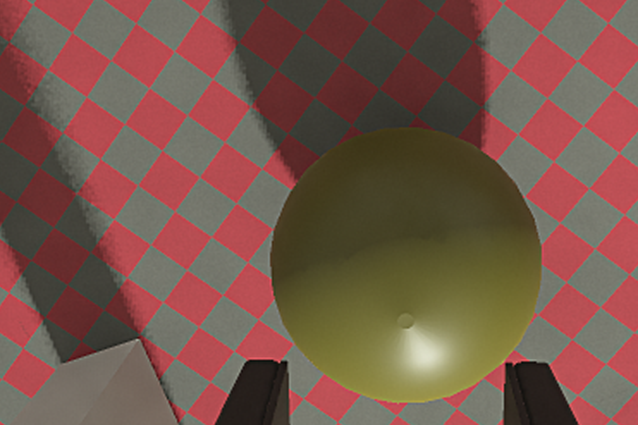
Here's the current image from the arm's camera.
gripper to the spot at [551, 176]: go left or go right?
=> right
What's the lateral misalignment of the ball located at [406, 264] relative to the jaws?
=> 0.2 cm right
how much left or right till im lined up with the spot at [205, 358]
=> 5.8 cm left
How far past the fingertips, in the pointing direction, is the ball located at [406, 264]?
=> 4.2 cm
What up/down adjustment of the end effector, in its own frame, centers it on the ball located at [406, 264]?
=> 0.5 cm up
